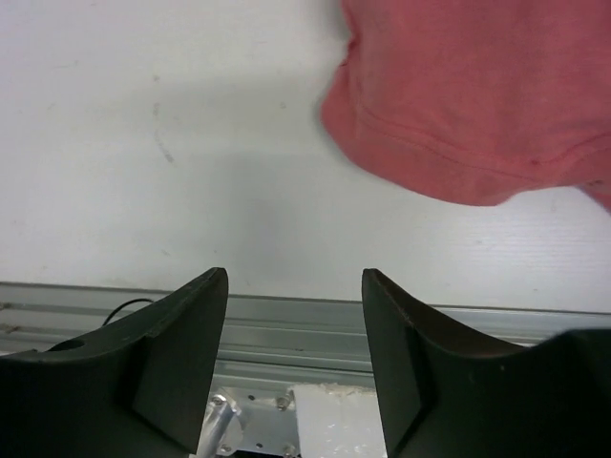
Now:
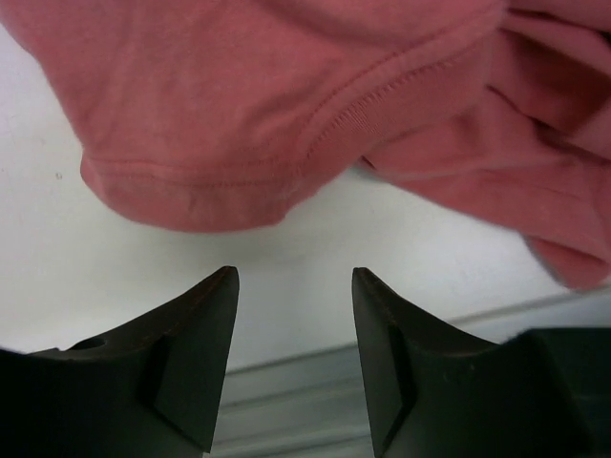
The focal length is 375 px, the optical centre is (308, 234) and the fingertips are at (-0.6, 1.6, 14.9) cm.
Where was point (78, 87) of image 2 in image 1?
[408, 62]
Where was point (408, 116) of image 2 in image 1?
out of view
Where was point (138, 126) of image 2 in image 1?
[442, 106]
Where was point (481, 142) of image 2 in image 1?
out of view
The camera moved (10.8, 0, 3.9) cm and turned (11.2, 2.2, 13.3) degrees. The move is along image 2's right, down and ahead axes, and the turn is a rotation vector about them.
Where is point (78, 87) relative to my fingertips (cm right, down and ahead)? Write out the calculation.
In image 1: (408, 62)
Lens distortion: small
Without the rotation = (408, 62) rotated by (-11.2, -2.2, -13.3) degrees = (356, 130)
Disparity in x = 356 - 78 = 278 px
Pixels from centre = 356 - 308 = 48 px
Depth = (focal length × move right - pixels from centre × move ahead) / disparity = (375 × 10.8 - 48 × 3.9) / 278 = (4050 - 187.2) / 278 = 3862.8 / 278 = 13.9 cm
Right of the camera ≈ -8.7 cm
Down from the camera ≈ -5.5 cm
Offset = (right, down, depth) - fingertips = (-8.7, -5.5, 13.9) - (-0.6, 1.6, 14.9) = (-8.1, -7.1, -1.0) cm
Between the fingers? no
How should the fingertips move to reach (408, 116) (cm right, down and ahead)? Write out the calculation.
In image 1: out of view, so can't triangulate
Depth ≈ 14.8 cm
Right of the camera = (x - centre x) × depth / focal length = (408 - 308) × 14.8 / 375 = 3.9 cm
Down from the camera = (y - centre y) × depth / focal length = (116 - 234) × 14.8 / 375 = -4.7 cm
Offset = (right, down, depth) - fingertips = (3.9, -4.7, 14.8) - (-0.6, 1.6, 14.9) = (4.5, -6.3, -0.1) cm
Between the fingers? no
